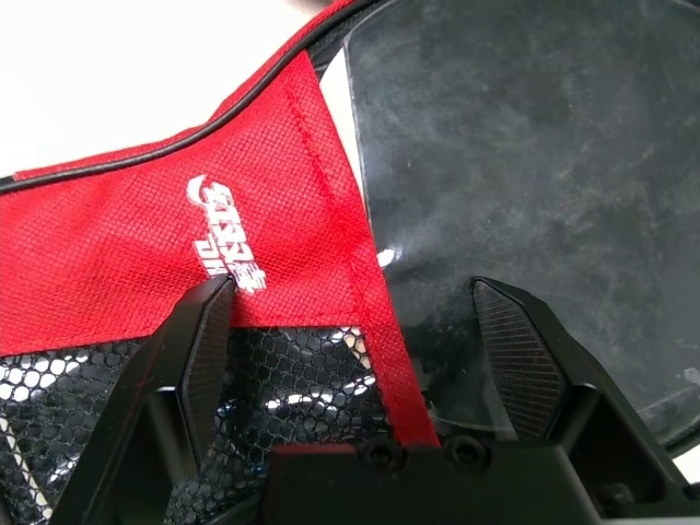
<question>Could you check if the red lettered panel at column 220, row 218 is closer to the camera than 3 inches? Reply YES or NO.</question>
<answer>NO</answer>
<question>For this image, determine the depth of the point at column 82, row 41. (Unit: inches) A rough figure will do. Don't use digits.</question>
<answer>Six inches</answer>
<question>What distance separates the point at column 510, row 220 from the camera, in inches? A rough figure will do. Don't use digits.</question>
<answer>Six inches</answer>
